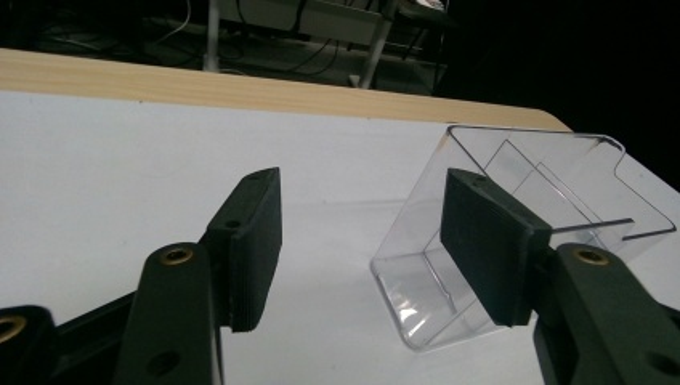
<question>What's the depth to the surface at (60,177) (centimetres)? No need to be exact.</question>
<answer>Looks like 20 cm.</answer>
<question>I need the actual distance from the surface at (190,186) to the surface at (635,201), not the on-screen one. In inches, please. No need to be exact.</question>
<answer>They're about 10 in apart.</answer>
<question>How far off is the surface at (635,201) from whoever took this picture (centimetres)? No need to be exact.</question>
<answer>About 19 cm.</answer>
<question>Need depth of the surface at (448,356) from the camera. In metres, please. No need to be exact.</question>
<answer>Looks like 0.19 m.</answer>
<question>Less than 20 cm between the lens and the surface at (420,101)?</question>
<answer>no</answer>
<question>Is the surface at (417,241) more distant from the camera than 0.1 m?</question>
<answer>yes</answer>
